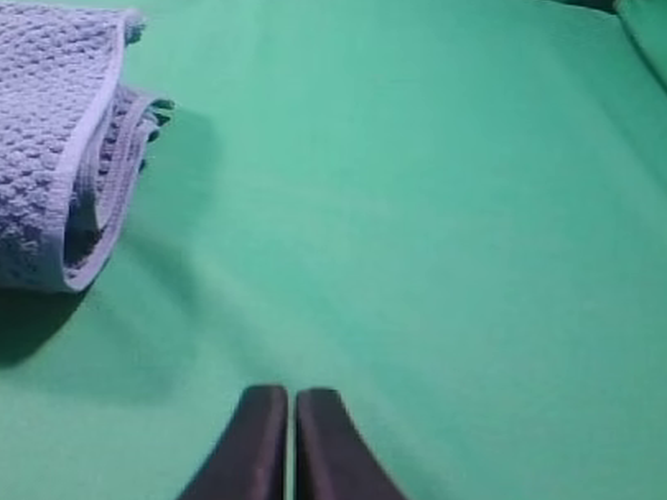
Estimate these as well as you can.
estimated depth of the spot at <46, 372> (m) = 0.28
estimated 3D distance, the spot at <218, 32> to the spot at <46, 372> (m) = 0.29
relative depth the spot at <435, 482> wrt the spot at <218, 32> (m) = -0.23
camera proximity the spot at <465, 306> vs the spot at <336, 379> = spot at <336, 379>
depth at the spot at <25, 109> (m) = 0.32
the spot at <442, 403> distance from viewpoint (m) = 0.31
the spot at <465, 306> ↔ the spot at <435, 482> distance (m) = 0.09
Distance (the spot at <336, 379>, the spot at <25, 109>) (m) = 0.16
